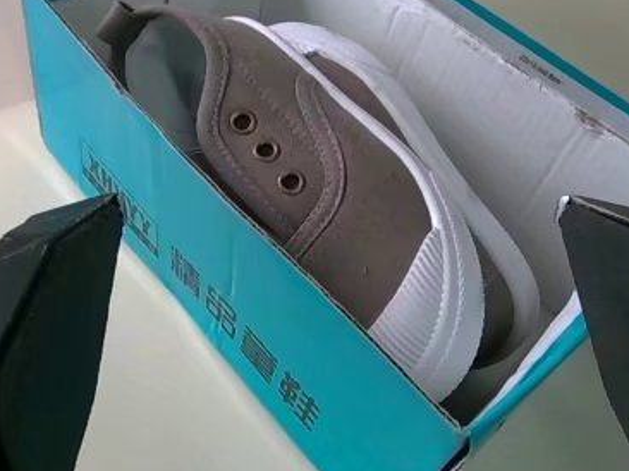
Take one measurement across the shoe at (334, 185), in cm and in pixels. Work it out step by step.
True span ≈ 13.9 cm
Edges: (155, 7), (481, 330)
Span in pixels = √((481 − 155)² + (330 − 7)²) = 459 px
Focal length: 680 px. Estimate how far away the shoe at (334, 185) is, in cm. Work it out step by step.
Distance = focal length × true span / span in pixels = 680 × 13.9 / 459 = 20.6 cm
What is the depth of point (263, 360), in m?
0.201
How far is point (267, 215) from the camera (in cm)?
19.5
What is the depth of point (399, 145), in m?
0.199
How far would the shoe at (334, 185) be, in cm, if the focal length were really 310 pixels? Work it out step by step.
Distance = focal length × true span / span in pixels = 310 × 13.9 / 459 = 9.4 cm
